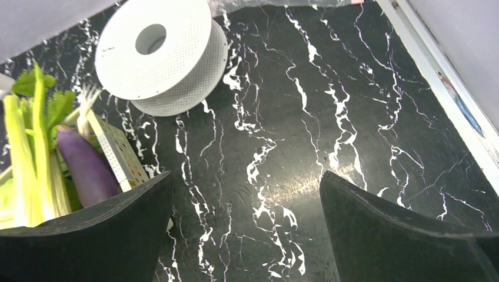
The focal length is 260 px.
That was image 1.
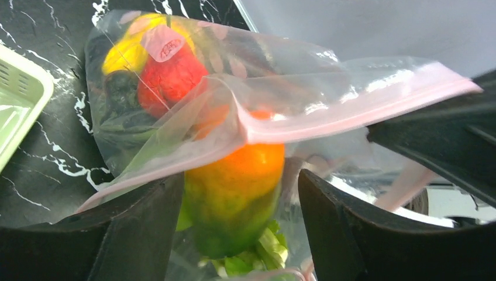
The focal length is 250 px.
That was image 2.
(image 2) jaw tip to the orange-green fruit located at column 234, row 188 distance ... 0.021 m
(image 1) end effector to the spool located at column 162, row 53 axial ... 0.252 m
